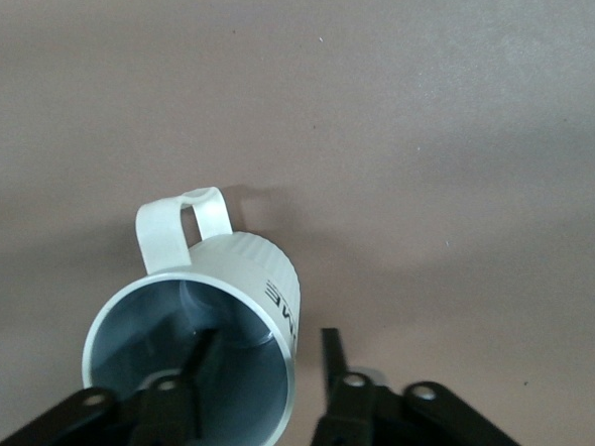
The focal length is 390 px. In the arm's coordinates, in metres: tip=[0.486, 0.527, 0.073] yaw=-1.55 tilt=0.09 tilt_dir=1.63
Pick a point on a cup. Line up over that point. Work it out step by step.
Cup: pixel (232, 284)
Where the gripper would land: (288, 290)
Gap right in the image ≈ -0.009 m
Gap up in the image ≈ 0.035 m
Image right, in the arm's axes = (cos(yaw), sin(yaw)) = (cos(-1.55), sin(-1.55)) = (0.021, -1.000)
Image up, in the arm's axes = (-sin(yaw), cos(yaw)) = (1.000, 0.021)
Move = gap right × image right + gap up × image up = -0.009 × (0.021, -1.000) + 0.035 × (1.000, 0.021) = (0.035, 0.010) m
New position = tip + move = (0.486, 0.527) + (0.035, 0.010) = (0.521, 0.537) m
Length of the move = √(0.035² + 0.010²) = 0.036 m
Lined up to begin with (within 0.02 m)? 0.036 ≥ 0.02, so no
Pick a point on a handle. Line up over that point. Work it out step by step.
Handle: pixel (158, 224)
Where the gripper would land: (288, 290)
Gap right in the image ≈ -0.037 m
Gap up in the image ≈ 0.056 m
Image right, in the arm's axes = (cos(yaw), sin(yaw)) = (cos(-1.55), sin(-1.55)) = (0.021, -1.000)
Image up, in the arm's axes = (-sin(yaw), cos(yaw)) = (1.000, 0.021)
Move = gap right × image right + gap up × image up = -0.037 × (0.021, -1.000) + 0.056 × (1.000, 0.021) = (0.055, 0.038) m
New position = tip + move = (0.486, 0.527) + (0.055, 0.038) = (0.541, 0.565) m
Length of the move = √(0.055² + 0.038²) = 0.067 m
Lined up to begin with (within 0.02 m)? 0.067 ≥ 0.02, so no
